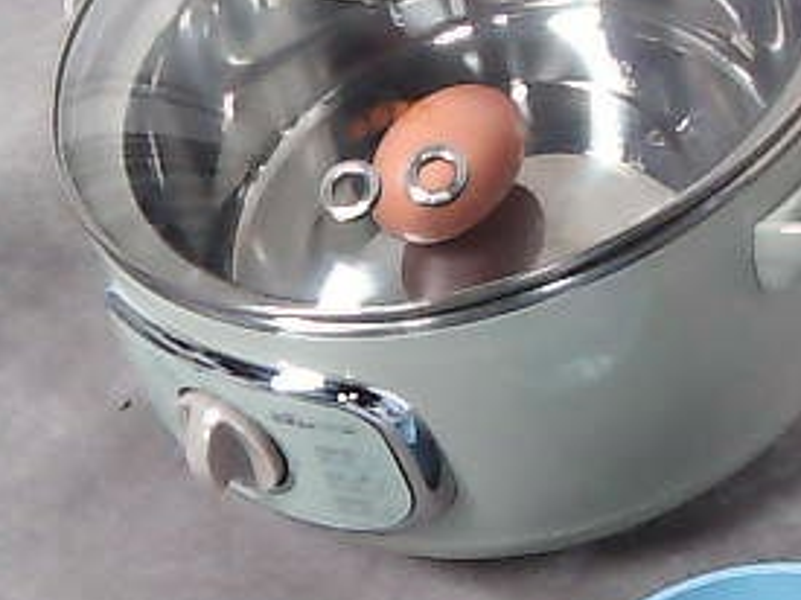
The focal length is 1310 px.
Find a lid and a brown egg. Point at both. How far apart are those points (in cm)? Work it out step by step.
Lid: pixel (668, 7), depth ≈ 42.5 cm
Brown egg: pixel (467, 123), depth ≈ 41.3 cm
Gap in the image plane ≈ 7.8 cm
Depth gap = 42.5 − 41.3 = 1.2 cm
Straight-line distance = √(gap in the image plane² + depth gap²) = √(7.8² + 1.2²) = 7.9 cm
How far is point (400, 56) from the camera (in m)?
0.47
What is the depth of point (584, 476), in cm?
36.5
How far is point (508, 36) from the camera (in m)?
0.46
